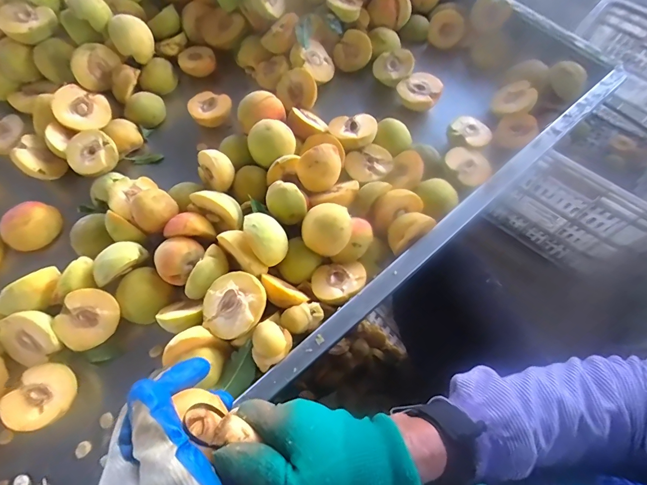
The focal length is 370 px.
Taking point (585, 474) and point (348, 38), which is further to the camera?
point (348, 38)

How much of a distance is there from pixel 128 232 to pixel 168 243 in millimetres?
60

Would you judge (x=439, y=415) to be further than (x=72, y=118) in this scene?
No

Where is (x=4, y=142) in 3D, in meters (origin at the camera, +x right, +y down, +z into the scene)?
(-0.426, -0.134, 0.490)

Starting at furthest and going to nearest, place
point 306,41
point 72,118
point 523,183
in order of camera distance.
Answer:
point 523,183, point 306,41, point 72,118

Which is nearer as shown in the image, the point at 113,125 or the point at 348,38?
the point at 113,125

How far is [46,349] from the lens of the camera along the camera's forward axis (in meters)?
0.383

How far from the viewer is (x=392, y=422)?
258 millimetres

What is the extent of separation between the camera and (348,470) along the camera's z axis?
225mm

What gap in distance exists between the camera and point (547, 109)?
1.811ft

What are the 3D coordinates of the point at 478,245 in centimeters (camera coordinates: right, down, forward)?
(38.5, 0.7, 91.4)

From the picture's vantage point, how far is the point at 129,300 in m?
0.404

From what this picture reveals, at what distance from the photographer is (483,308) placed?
0.447m

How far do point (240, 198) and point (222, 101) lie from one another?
0.165 metres

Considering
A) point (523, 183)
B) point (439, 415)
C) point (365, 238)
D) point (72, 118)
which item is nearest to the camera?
point (439, 415)

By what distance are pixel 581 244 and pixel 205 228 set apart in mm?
821

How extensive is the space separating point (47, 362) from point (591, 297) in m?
1.010

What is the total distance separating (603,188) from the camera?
0.697m

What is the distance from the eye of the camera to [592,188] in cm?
71.1

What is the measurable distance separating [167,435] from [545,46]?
69.6cm

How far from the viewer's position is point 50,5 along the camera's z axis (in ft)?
1.762

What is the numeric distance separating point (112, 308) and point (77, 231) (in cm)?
12.0

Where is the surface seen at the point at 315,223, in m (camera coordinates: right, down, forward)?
(-0.009, -0.021, 0.404)
